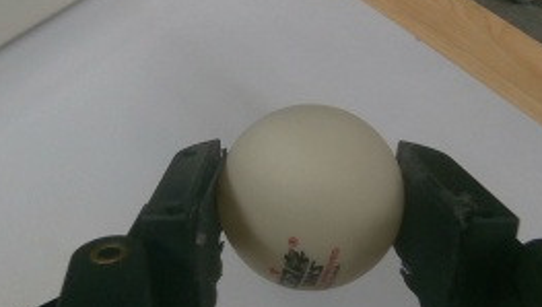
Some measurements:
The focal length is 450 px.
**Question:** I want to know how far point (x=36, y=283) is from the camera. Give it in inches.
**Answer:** 10.3 in

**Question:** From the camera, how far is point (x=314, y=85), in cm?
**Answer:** 34.0 cm

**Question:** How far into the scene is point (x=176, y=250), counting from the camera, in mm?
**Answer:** 74 mm

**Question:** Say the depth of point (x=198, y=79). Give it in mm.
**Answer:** 335 mm

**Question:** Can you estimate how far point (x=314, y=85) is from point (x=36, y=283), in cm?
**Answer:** 22.9 cm

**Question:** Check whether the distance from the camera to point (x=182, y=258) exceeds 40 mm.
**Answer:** yes

